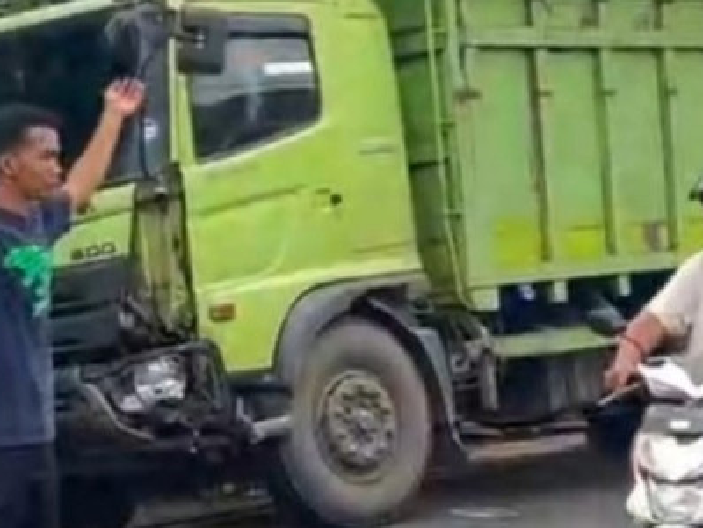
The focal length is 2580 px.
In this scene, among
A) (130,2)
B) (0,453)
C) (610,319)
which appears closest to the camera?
(0,453)

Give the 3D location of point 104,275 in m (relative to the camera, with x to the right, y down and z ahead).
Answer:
(-1.09, 0.05, 11.34)

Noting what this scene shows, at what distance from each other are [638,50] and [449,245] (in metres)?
1.69

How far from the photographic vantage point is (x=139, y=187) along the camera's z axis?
443 inches

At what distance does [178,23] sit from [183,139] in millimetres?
516

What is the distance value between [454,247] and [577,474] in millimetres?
2202

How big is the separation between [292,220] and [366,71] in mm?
904

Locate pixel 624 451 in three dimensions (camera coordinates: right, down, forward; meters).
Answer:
(1.42, 0.97, 13.52)

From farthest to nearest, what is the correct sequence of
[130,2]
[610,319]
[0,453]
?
1. [130,2]
2. [610,319]
3. [0,453]

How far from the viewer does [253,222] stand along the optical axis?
11545 millimetres

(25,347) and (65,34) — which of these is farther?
(65,34)

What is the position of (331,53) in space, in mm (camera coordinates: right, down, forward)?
(-94, -980, 12024)

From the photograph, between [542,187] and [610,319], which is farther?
[542,187]

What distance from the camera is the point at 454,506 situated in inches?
506

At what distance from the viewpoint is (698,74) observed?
13607mm

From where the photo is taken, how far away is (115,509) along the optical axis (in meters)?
13.1

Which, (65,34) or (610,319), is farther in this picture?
(65,34)

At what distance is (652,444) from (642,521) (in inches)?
8.2

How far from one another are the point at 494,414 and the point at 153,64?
2.85 m

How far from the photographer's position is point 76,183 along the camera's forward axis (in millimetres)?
6934

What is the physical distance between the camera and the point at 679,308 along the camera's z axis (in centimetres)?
724

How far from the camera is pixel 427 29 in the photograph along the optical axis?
484 inches

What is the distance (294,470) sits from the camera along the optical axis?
11.6m
